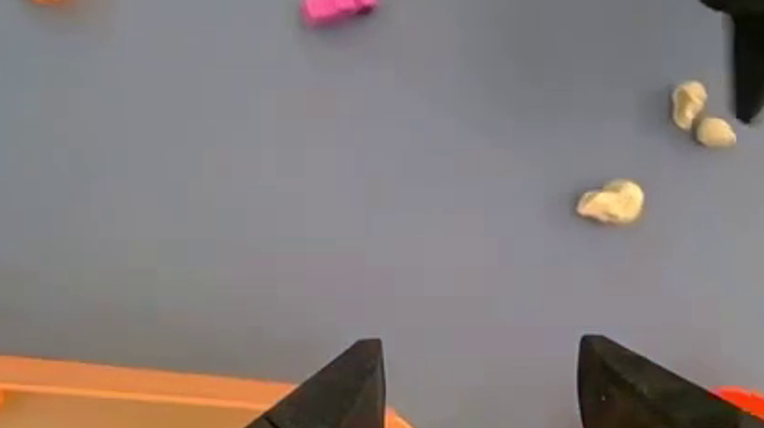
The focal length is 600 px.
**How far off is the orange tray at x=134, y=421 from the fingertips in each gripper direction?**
Roughly 13.5 centimeters to the left, 9.5 centimeters down and 12.3 centimeters forward.

